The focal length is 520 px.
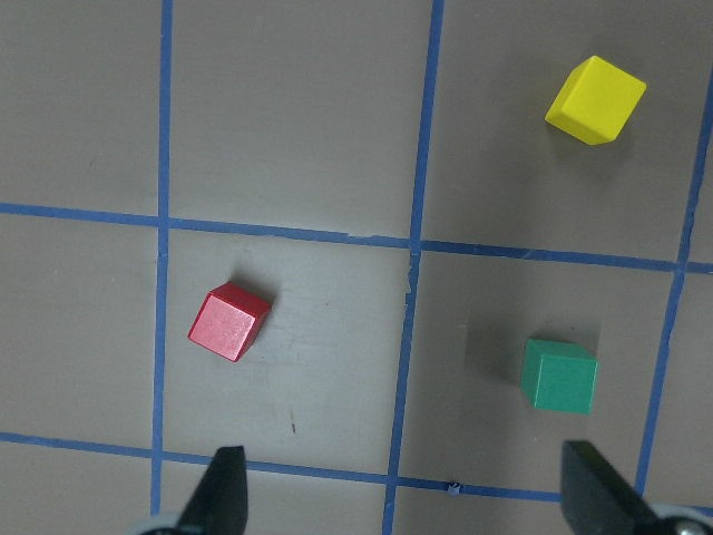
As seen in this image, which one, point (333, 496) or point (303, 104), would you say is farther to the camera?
point (333, 496)

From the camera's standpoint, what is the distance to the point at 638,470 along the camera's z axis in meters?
0.517

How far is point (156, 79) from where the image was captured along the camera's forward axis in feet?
1.563

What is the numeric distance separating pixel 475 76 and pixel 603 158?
0.447 ft

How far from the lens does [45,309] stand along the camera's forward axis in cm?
52.7

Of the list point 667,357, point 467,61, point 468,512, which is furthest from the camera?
point 468,512

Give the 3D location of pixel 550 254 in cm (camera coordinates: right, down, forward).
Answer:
(17.2, -1.1, 48.5)

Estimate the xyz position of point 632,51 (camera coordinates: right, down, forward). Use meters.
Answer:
(0.229, -0.185, 0.447)

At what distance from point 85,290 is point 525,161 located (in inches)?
17.47

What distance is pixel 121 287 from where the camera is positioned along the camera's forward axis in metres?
0.518

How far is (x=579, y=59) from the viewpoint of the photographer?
1.480ft

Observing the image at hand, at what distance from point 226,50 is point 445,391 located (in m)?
0.380

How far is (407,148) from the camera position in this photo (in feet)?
1.558

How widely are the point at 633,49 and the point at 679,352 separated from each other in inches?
11.06

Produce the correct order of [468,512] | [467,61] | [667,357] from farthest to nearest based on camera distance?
[468,512], [667,357], [467,61]

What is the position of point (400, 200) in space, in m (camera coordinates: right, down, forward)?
(0.032, -0.062, 0.484)

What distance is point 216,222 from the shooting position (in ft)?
1.639

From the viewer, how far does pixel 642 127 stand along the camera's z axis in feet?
1.504

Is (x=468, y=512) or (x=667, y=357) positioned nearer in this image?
(x=667, y=357)

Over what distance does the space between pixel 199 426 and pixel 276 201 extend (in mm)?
248

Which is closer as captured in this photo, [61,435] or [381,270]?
[381,270]

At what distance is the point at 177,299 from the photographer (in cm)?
51.7

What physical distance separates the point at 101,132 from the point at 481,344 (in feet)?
1.356
